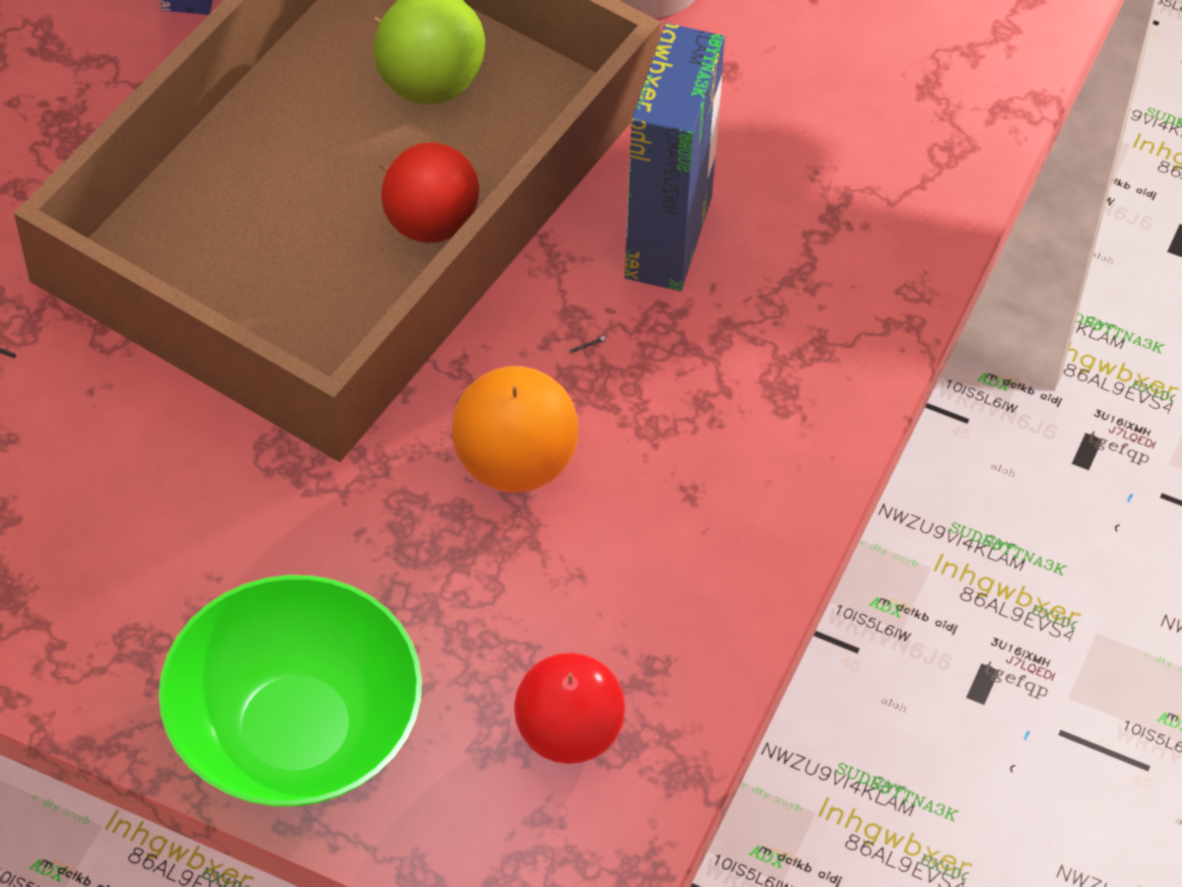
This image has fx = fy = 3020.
### Tell me the distance from the camera to the bowl at (x=290, y=690). In feet, please.
Relative to the camera, the bowl at (x=290, y=690) sits at a depth of 6.1 feet.

### Please report the distance between the lens and the point at (x=731, y=116). In feet, please.
Seen from the camera, the point at (x=731, y=116) lies at a depth of 7.0 feet.

### What is the distance between the camera and the point at (x=398, y=689) (feet)?
The camera depth at the point at (x=398, y=689) is 6.0 feet.

### what's the real distance the point at (x=731, y=116) to the bowl at (x=290, y=690)
In feet, please.
The real-world distance between the point at (x=731, y=116) and the bowl at (x=290, y=690) is approximately 1.8 feet.

### What distance separates the box at (x=673, y=156) from the camera (feet)?
The distance from the camera to the box at (x=673, y=156) is 6.3 feet.

### How far off is the point at (x=96, y=271) from whoever took this picture (feet)?
The range from the camera to the point at (x=96, y=271) is 6.5 feet.

### Check: the point at (x=775, y=222) nearer than 4 feet to camera?
no

### What is the distance between the camera and the point at (x=317, y=697) (feet)?
The point at (x=317, y=697) appears at a camera distance of 6.1 feet.

